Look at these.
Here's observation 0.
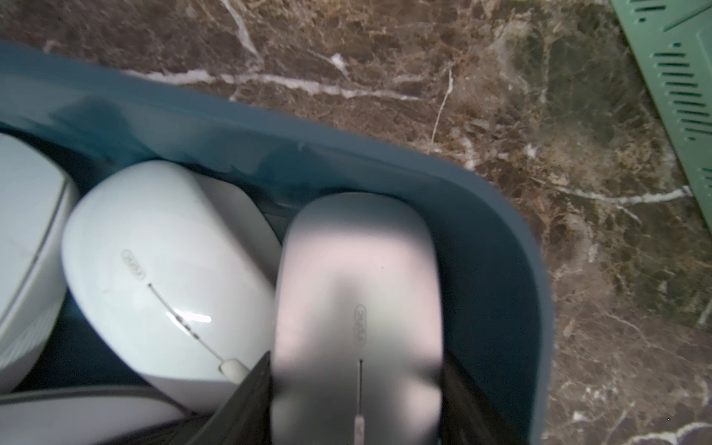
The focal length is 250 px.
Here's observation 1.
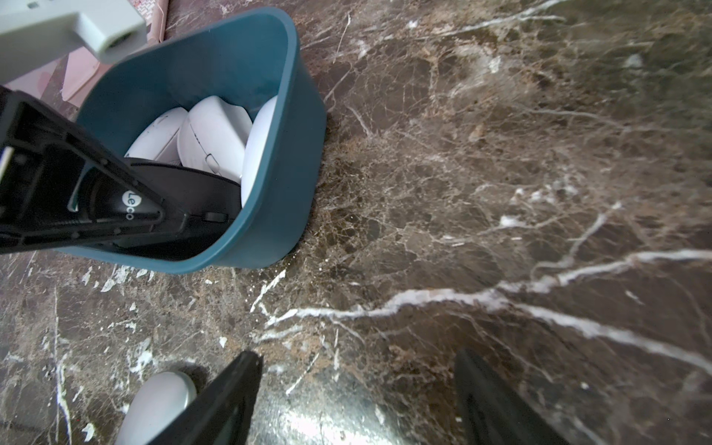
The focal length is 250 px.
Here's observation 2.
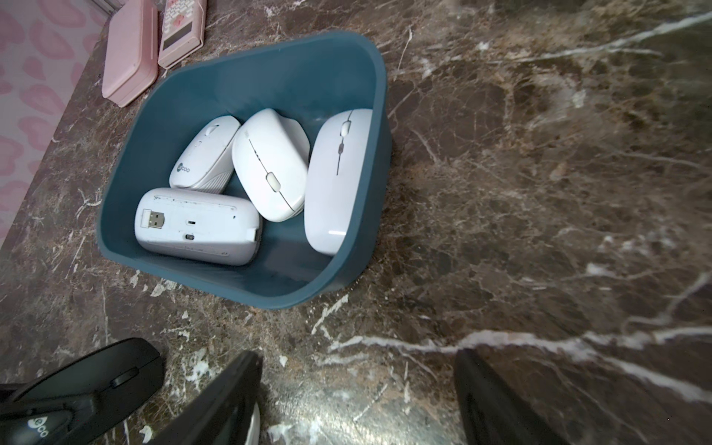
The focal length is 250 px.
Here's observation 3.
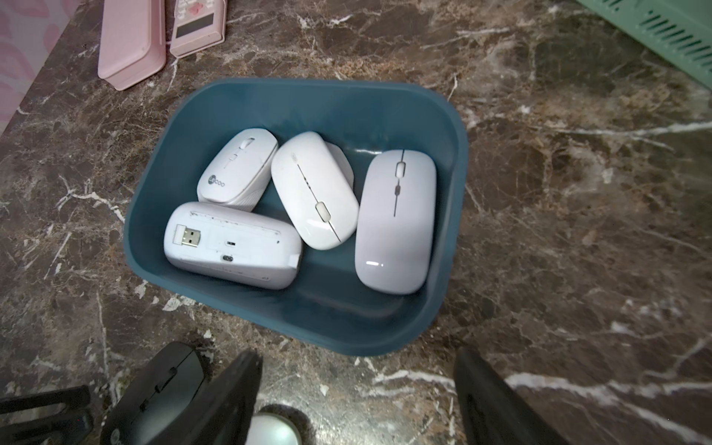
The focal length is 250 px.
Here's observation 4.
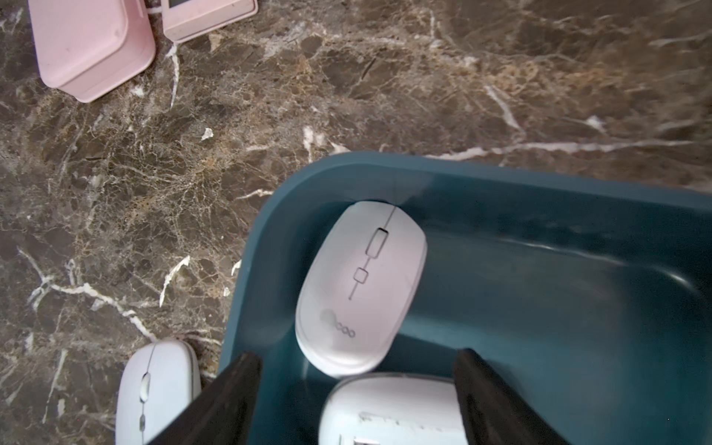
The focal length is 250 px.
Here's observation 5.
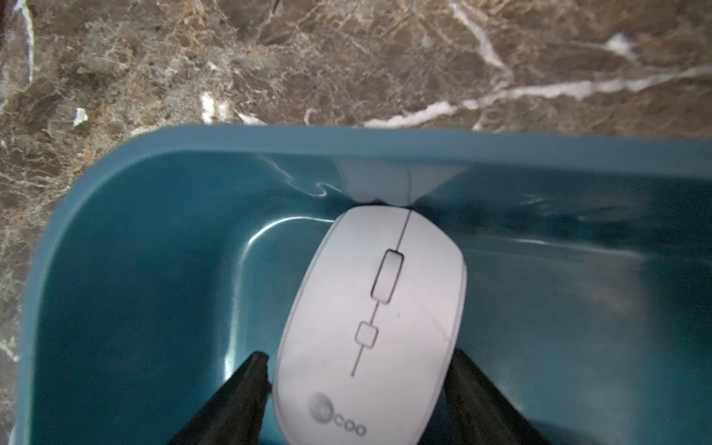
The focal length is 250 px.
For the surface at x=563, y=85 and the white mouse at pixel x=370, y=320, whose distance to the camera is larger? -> the surface at x=563, y=85
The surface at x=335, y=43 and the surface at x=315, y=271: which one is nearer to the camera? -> the surface at x=315, y=271
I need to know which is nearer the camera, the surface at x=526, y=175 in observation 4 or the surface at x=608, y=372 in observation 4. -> the surface at x=526, y=175 in observation 4
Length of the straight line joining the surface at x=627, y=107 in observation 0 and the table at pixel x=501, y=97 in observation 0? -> 0.098 m
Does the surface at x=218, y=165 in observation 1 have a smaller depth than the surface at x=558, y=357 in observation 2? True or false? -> false
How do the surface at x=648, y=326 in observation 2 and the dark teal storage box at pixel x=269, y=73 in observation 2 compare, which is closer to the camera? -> the surface at x=648, y=326 in observation 2
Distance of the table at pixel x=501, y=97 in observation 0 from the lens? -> 0.149 m
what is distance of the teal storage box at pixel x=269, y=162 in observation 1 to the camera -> 0.123 m
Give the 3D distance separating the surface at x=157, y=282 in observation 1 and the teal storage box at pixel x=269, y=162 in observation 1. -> 0.191 m
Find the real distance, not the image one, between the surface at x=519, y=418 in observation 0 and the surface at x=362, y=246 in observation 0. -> 0.073 m
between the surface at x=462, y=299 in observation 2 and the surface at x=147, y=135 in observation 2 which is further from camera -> the surface at x=147, y=135 in observation 2
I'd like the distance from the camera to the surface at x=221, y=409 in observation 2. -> 0.069 m
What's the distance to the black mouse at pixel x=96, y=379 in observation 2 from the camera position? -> 0.186 m
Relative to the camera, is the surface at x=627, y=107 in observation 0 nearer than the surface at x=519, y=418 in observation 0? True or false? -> false
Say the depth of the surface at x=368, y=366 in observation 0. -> 0.081 m
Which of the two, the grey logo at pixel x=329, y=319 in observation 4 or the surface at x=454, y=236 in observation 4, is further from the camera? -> the surface at x=454, y=236 in observation 4
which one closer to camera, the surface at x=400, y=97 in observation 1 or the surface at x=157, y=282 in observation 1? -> the surface at x=400, y=97 in observation 1
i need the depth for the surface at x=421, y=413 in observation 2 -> 0.146 m
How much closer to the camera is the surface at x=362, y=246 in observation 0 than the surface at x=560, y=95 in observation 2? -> 0.077 m
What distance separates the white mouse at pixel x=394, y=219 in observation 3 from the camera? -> 0.186 m
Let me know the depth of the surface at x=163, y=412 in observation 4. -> 0.156 m
